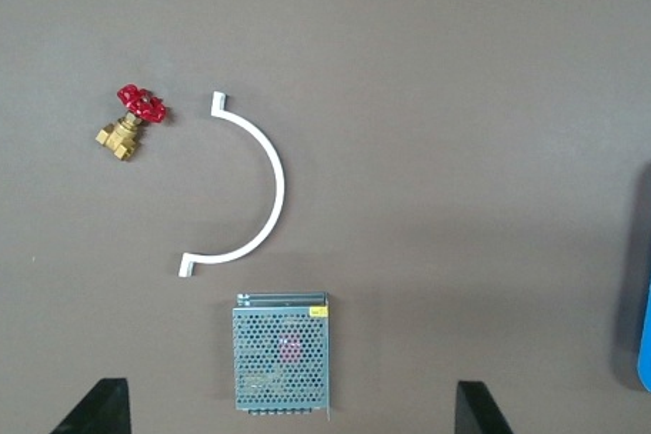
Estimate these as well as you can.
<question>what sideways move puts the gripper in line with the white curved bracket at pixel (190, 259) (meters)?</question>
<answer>left 0.133</answer>
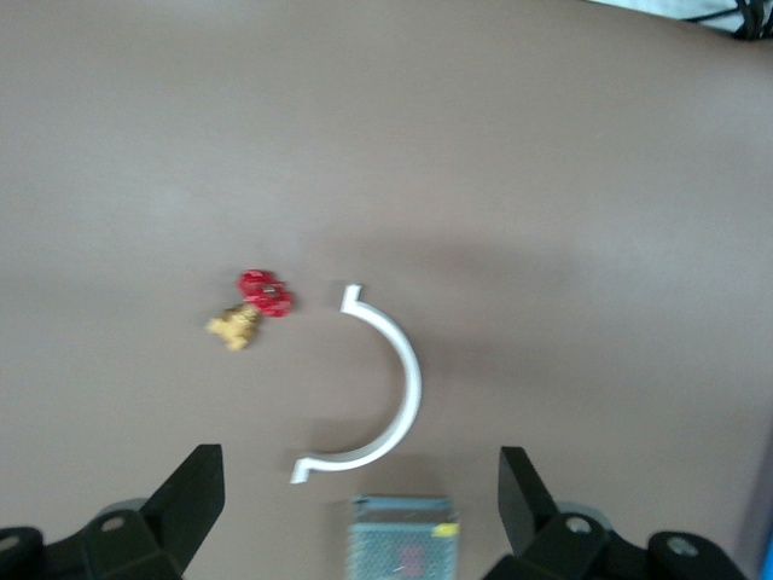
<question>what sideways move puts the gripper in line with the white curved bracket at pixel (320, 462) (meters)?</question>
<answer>left 0.057</answer>
